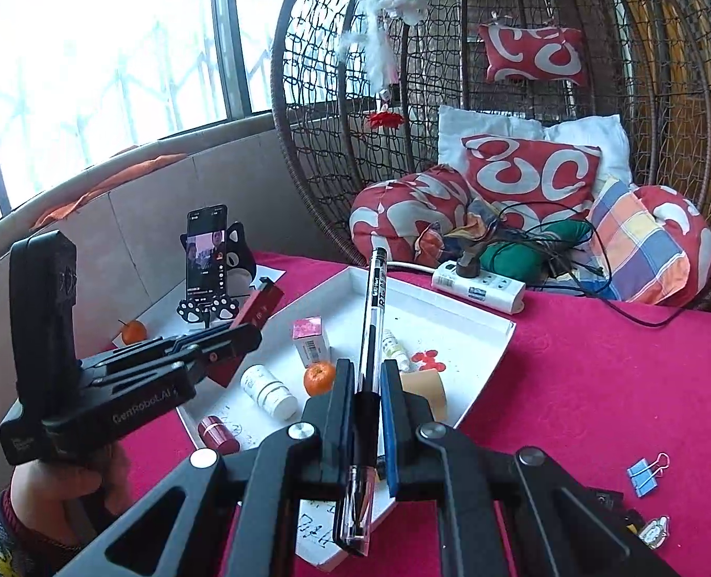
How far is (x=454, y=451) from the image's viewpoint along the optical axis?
0.215ft

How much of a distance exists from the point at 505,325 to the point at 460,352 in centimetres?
6.0

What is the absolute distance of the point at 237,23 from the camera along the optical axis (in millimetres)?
589

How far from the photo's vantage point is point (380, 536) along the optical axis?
19.4cm

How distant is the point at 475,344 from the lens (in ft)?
1.148

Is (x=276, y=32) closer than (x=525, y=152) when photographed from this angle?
Yes

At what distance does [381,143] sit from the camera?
76.7 cm

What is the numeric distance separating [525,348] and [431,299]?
13.0cm

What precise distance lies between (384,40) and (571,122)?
0.589m

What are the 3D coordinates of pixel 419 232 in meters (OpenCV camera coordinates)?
(0.108, -0.095, 0.536)

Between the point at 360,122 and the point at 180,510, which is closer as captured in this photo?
the point at 180,510

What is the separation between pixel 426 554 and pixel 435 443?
0.637ft

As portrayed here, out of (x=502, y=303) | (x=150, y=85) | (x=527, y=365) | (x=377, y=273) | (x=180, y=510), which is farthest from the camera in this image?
(x=150, y=85)

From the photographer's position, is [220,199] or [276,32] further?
[220,199]

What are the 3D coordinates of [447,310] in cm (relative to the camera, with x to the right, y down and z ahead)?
(11.0, 2.6, 37.4)

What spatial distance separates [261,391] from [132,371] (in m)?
0.168

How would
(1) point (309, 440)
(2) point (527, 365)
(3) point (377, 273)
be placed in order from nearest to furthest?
1. (1) point (309, 440)
2. (3) point (377, 273)
3. (2) point (527, 365)

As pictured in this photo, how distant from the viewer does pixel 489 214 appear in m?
0.676

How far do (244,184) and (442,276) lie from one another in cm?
49.7

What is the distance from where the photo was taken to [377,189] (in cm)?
57.9

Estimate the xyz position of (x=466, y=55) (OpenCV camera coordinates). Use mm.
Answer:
(324, -695, 731)

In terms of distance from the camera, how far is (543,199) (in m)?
0.667

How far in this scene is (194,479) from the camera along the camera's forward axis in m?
0.055
